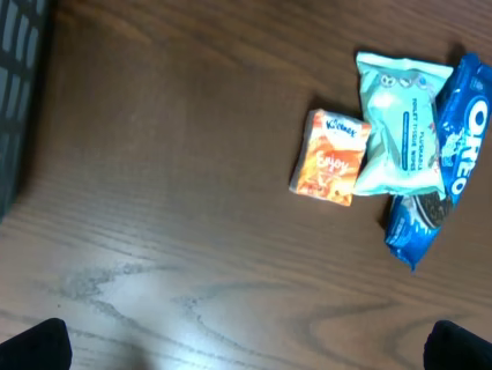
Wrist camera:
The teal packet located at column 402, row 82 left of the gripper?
No
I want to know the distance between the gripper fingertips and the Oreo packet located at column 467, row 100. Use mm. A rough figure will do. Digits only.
326
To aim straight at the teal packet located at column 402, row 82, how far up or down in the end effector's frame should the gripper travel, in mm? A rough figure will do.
30 up
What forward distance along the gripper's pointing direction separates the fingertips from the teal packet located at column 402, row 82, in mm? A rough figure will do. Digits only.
254
